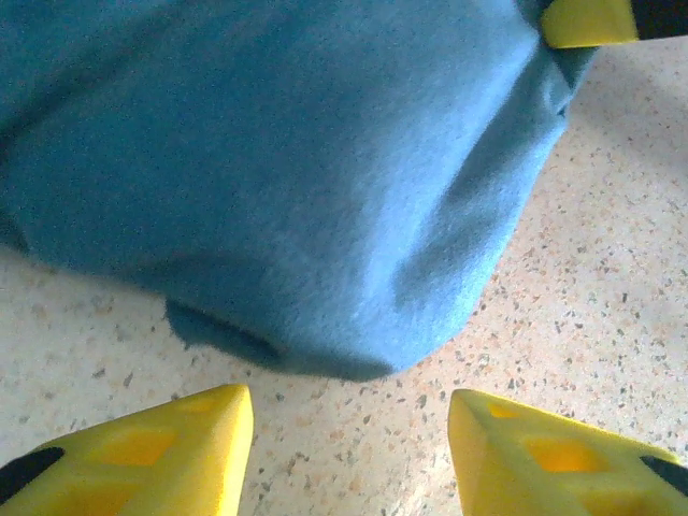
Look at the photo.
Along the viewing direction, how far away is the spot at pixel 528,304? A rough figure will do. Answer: Roughly 17cm.
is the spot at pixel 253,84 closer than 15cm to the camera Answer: Yes.
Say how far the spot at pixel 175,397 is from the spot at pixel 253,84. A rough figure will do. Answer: Roughly 9cm.
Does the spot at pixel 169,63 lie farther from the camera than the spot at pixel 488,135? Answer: No.
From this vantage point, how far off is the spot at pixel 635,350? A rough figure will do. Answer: Roughly 18cm.
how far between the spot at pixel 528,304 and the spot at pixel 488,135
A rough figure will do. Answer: Roughly 7cm.
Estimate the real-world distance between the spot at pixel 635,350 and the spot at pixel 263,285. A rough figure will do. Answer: Roughly 17cm.
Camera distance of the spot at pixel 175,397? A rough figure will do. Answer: Roughly 12cm.
